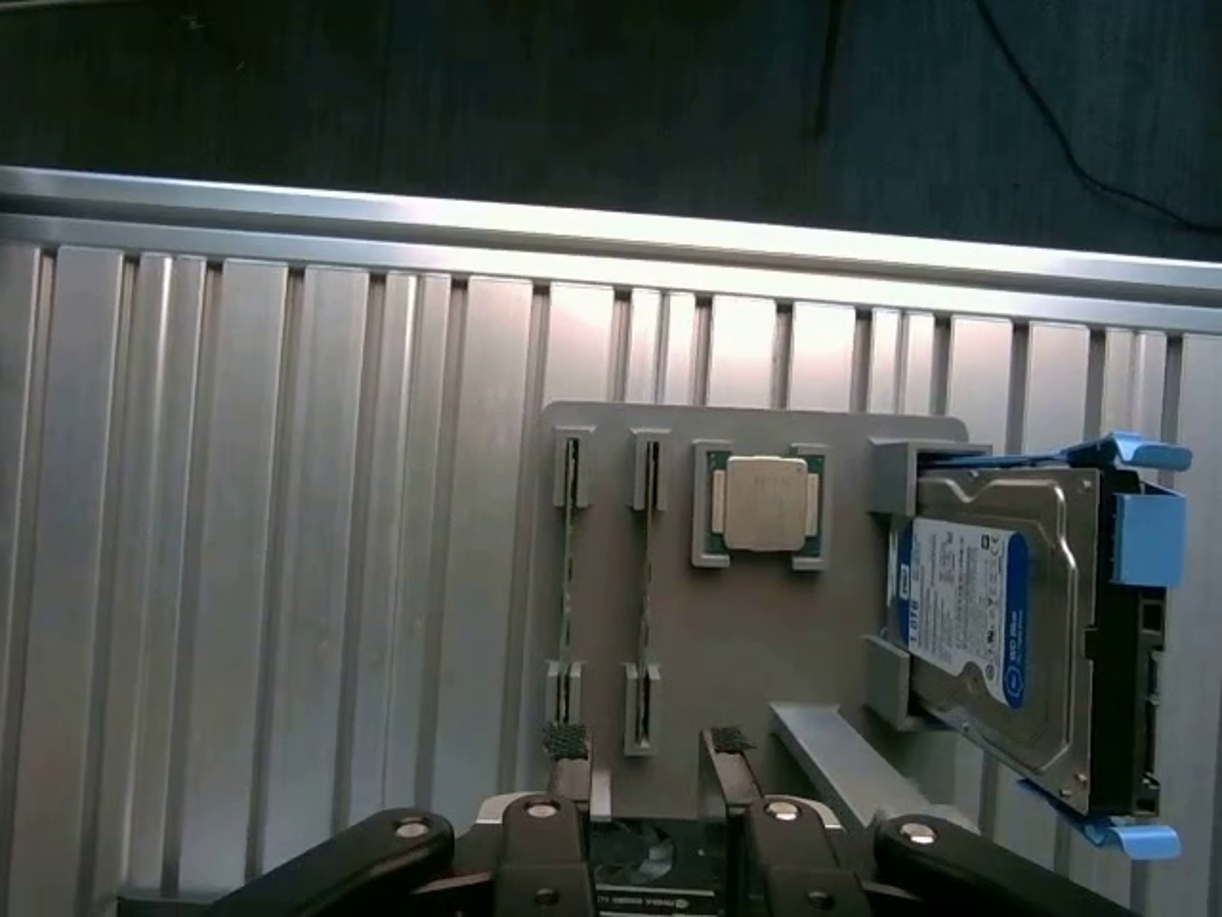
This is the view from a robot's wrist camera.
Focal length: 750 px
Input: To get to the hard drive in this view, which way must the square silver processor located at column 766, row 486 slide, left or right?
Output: Right
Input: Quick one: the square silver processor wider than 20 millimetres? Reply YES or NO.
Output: YES
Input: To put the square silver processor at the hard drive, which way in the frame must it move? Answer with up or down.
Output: Down
